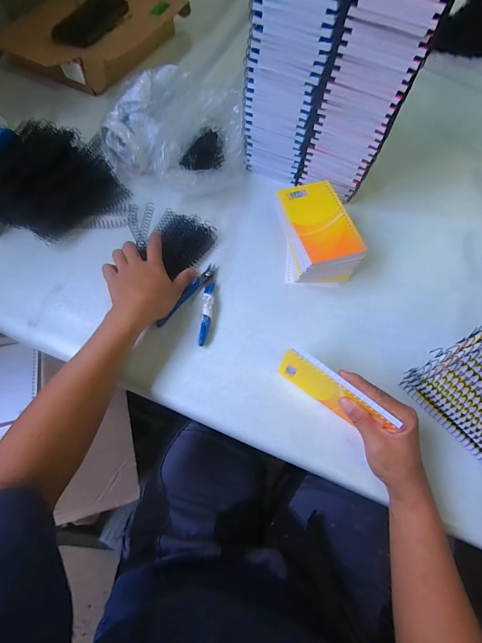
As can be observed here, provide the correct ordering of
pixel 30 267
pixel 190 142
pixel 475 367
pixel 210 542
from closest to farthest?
pixel 475 367 < pixel 210 542 < pixel 30 267 < pixel 190 142

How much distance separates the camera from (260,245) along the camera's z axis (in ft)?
1.583

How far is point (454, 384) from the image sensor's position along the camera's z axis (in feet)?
1.060

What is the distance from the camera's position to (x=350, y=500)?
47.2cm

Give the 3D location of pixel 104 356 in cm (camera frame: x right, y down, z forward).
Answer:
(-15.0, 3.9, 33.6)

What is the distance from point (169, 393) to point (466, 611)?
355 mm

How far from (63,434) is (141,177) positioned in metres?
0.427

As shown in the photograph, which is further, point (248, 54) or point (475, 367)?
point (248, 54)

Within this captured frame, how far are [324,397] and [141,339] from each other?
24.7 centimetres

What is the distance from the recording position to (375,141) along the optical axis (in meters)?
0.409

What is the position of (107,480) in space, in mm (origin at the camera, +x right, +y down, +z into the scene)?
(-215, 256, 493)

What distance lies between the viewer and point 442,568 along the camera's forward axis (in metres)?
0.285

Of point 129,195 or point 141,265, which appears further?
point 129,195

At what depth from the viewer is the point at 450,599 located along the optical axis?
0.277 m

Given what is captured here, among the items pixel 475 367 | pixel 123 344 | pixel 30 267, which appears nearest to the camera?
pixel 475 367

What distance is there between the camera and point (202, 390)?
15.18 inches

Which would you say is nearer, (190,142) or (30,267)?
(30,267)

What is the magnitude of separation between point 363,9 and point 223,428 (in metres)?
0.473

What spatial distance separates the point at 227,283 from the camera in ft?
1.479

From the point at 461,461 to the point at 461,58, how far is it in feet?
2.909

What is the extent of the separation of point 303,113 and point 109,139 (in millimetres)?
298

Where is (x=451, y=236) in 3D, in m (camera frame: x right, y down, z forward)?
(0.339, -0.136, 0.493)

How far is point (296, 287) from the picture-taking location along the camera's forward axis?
0.450 metres
